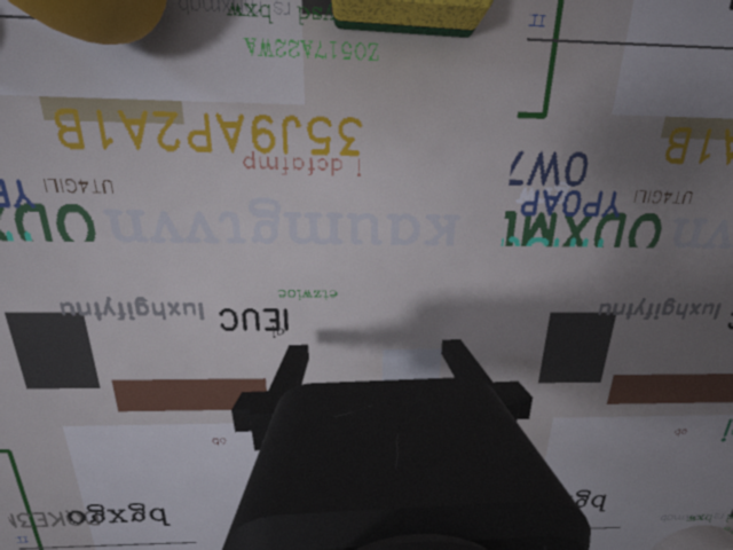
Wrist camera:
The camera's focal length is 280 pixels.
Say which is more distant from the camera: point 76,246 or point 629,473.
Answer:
point 629,473
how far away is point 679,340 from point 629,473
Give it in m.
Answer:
0.115 m
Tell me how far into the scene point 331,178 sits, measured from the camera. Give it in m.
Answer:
0.162 m
